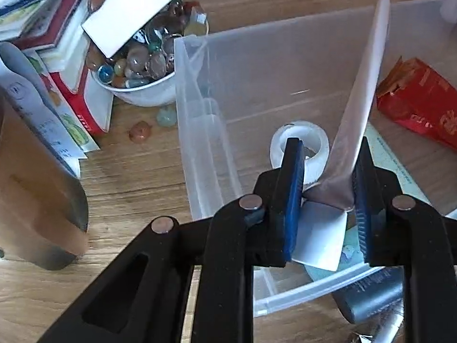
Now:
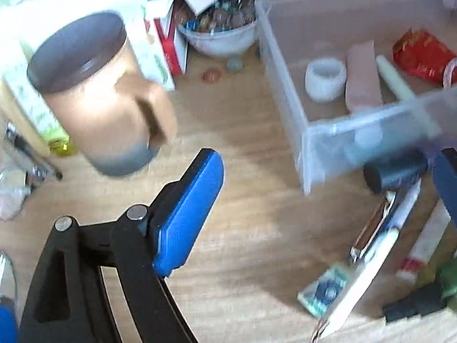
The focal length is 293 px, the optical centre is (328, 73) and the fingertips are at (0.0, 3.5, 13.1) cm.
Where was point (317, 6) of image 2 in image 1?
[267, 41]
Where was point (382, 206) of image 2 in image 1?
out of view
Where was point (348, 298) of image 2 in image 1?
out of view
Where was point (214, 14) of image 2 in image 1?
[128, 57]
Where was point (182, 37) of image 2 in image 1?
[99, 86]
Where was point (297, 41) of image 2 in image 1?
[244, 87]
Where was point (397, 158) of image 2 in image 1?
[376, 282]
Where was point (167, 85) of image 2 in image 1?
[89, 148]
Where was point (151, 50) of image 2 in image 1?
[58, 111]
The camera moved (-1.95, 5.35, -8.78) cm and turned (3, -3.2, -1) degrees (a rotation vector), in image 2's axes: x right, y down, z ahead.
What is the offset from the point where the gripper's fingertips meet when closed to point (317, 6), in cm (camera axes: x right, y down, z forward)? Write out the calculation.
Same point in image 1: (267, 41)
Lens distortion: small
Without the rotation = (267, 41) rotated by (-3, 3.2, 1) degrees = (285, 56)
Parallax in y = 56 - 6 = 50 px
Pixels from centre = 56 - 73 = -17 px
Depth = (focal length * move down - pixels from centre * move ahead) / parallax = (293 * 5.35 - (-17) * (-8.78)) / 50 = (1567.55 - 149.26) / 50 = 1418.29 / 50 = 28.4 cm
Right of the camera = (x - centre x) * depth / focal length = (317 - 328) * 28.4 / 293 = -1.1 cm
Down from the camera = (y - centre y) * depth / focal length = (6 - 73) * 28.4 / 293 = -6.5 cm
From the fingertips = (right, down, depth) - fingertips = (-1.1, -6.5, 28.4) - (0.0, 3.5, 13.1) = (-1.1, -10.0, 15.3) cm
Between the fingers? no
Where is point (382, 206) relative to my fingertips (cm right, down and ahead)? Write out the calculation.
Same point in image 1: out of view, so can't triangulate
Estimated depth ≈ 17.3 cm
Right of the camera ≈ 3.5 cm
Down from the camera ≈ 8.6 cm
From the fingertips = (right, down, depth) - fingertips = (3.5, 8.6, 17.3) - (0.0, 3.5, 13.1) = (3.5, 5.1, 4.2) cm
Between the fingers? no
